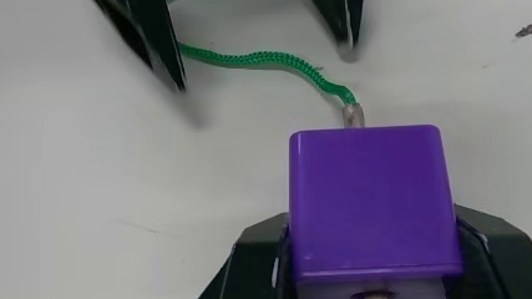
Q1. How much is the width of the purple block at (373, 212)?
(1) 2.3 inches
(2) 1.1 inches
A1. 2

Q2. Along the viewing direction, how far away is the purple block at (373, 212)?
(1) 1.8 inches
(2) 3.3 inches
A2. 2

